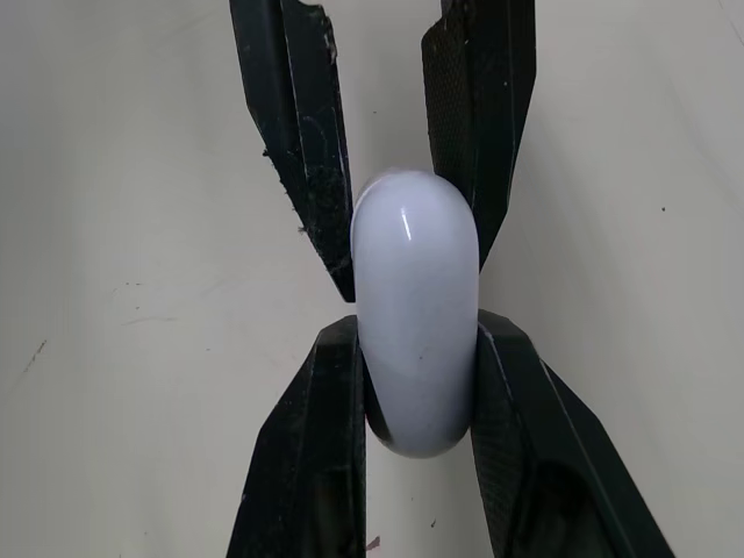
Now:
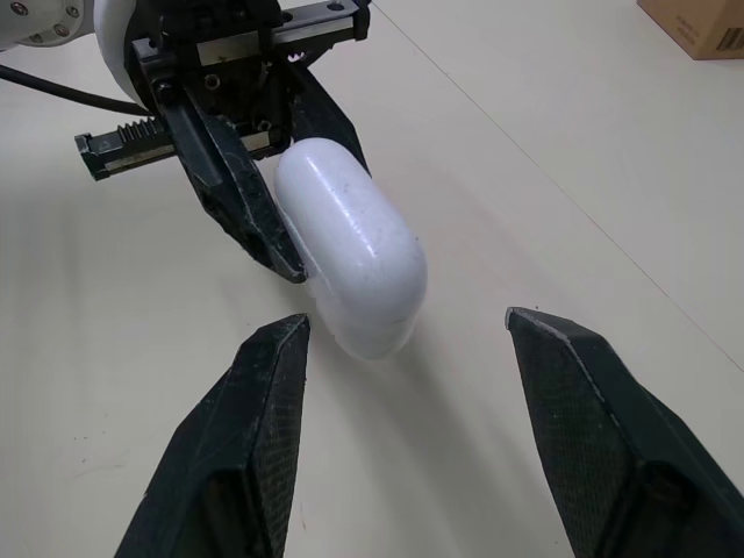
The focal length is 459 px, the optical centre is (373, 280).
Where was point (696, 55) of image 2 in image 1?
out of view
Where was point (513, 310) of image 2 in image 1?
on the gripper
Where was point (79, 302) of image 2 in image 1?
[116, 123]
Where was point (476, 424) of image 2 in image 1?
[555, 339]
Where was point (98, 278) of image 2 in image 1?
[136, 94]
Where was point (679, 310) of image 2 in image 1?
out of view
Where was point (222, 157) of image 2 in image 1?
moved
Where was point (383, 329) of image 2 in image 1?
moved
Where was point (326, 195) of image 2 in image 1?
moved
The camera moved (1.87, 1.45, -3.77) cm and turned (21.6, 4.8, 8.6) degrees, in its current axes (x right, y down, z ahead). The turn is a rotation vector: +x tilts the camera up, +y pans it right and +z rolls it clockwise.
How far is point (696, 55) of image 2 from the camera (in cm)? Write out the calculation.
Same point in image 1: out of view, so can't triangulate
Estimated depth ≈ 41.6 cm
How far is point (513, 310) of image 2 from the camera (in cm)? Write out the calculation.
Same point in image 1: it moves with the camera, so can't triangulate
Estimated depth ≈ 9.8 cm
